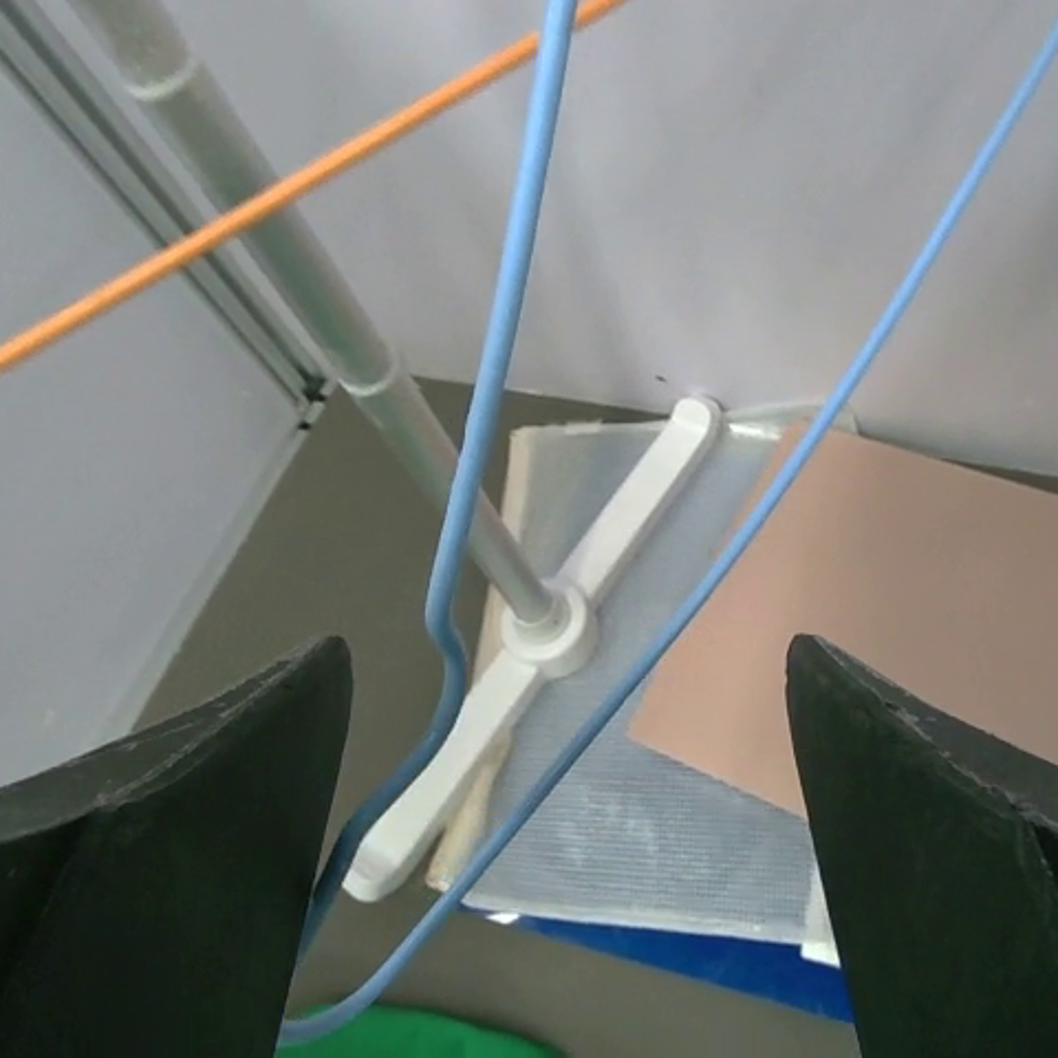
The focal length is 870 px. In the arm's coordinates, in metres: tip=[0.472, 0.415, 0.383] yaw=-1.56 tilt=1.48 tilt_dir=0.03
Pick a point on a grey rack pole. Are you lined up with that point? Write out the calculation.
Grey rack pole: at (358, 364)
Where the gripper would land if it went straight down: (751, 963)
Error right in the picture ≈ -0.101 m
Error up in the picture ≈ 0.167 m
Picture right, in the arm's axes = (cos(yaw), sin(yaw)) = (cos(-1.56), sin(-1.56)) = (0.011, -1.000)
Picture up, in the arm's axes = (-sin(yaw), cos(yaw)) = (1.000, 0.011)
Move = error right × picture right + error up × picture up = -0.101 × (0.011, -1.000) + 0.167 × (1.000, 0.011) = (0.166, 0.103) m
Goal = tip + move = (0.472, 0.415) + (0.166, 0.103) = (0.638, 0.518) m
Distance to move = √(0.166² + 0.103²) = 0.195 m
Lined up (within 0.02 m)? 0.195 ≥ 0.02, so no
